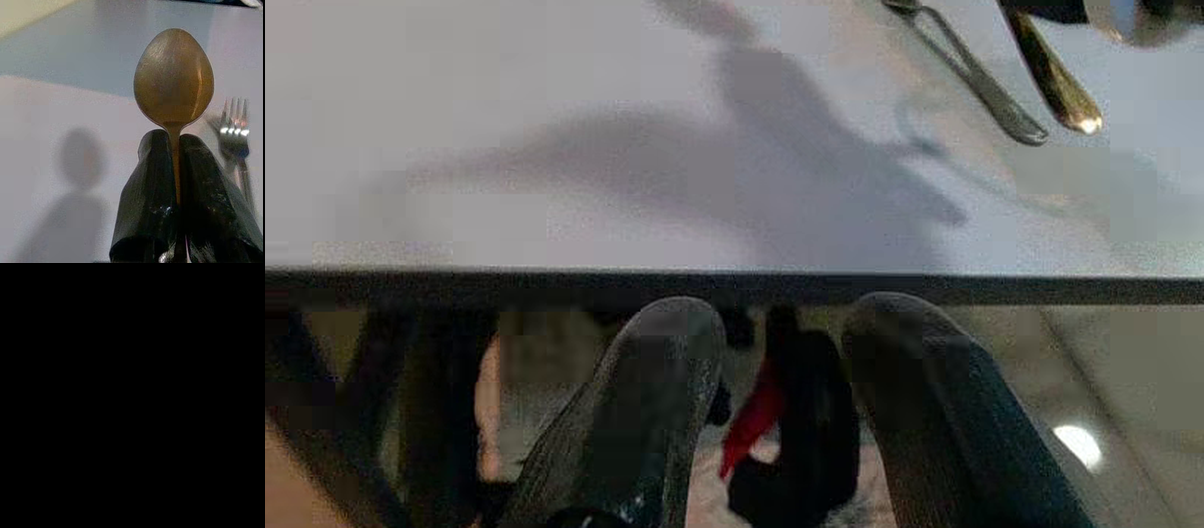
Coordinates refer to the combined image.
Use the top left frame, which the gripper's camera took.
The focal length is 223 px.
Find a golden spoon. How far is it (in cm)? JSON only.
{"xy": [174, 79], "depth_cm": 11.5}
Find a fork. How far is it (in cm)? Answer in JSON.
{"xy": [236, 137], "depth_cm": 18.9}
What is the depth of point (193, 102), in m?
0.112
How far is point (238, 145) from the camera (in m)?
0.184
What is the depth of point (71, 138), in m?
0.199
